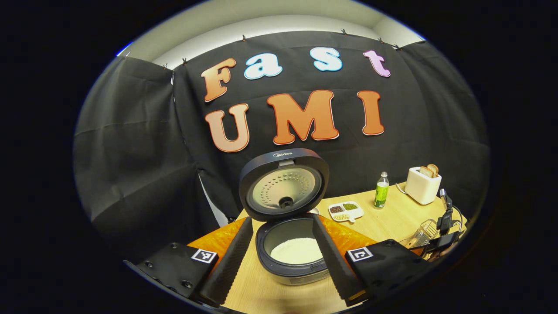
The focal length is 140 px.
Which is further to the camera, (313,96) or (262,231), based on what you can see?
(313,96)

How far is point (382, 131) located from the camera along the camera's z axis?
2.085 ft

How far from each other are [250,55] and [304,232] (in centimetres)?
111.8

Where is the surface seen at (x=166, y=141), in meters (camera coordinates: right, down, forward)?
(-0.732, -0.124, 0.697)

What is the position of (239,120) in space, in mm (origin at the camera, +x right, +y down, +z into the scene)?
(-230, -256, 778)

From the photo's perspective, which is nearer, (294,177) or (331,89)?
(294,177)

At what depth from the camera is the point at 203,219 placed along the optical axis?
911 millimetres

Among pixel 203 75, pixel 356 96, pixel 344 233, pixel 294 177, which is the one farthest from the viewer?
pixel 203 75

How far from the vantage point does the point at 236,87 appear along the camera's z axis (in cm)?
73.2

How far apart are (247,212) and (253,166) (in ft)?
0.57

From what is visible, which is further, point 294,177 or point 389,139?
point 389,139

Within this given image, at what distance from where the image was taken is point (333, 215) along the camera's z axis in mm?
576

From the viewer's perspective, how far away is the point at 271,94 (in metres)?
0.71

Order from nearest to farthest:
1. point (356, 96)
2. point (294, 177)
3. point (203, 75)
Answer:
point (294, 177) < point (356, 96) < point (203, 75)

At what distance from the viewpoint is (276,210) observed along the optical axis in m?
0.40

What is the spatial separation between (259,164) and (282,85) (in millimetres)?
630

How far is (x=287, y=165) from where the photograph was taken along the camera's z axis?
0.929ft

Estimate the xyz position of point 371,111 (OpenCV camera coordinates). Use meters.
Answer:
(0.527, -0.298, 0.624)

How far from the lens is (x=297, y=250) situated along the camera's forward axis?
0.34 m

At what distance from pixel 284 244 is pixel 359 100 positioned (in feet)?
2.79

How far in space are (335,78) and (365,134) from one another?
1.311 feet

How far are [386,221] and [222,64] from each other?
1.39 metres

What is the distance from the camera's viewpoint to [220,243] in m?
0.09
